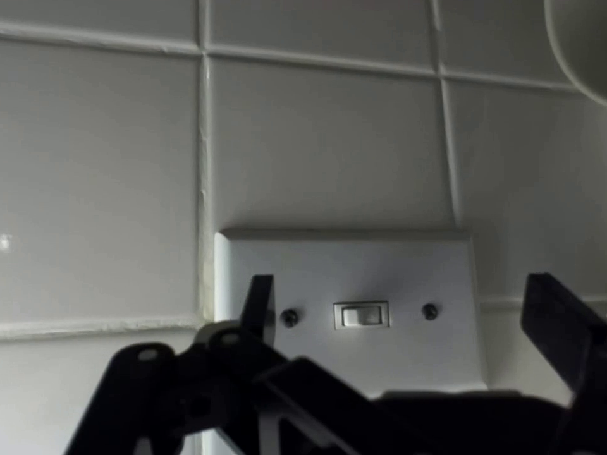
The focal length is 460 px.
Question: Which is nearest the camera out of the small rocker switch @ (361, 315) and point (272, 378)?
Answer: Closer: point (272, 378)

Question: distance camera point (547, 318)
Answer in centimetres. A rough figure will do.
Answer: 14 cm, roughly.

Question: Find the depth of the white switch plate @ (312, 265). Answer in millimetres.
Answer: Approximately 185 mm.

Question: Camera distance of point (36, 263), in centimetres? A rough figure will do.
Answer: Roughly 16 cm.

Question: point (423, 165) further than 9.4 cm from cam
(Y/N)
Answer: Y

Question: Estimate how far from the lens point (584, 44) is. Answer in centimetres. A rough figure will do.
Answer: Approximately 22 cm.

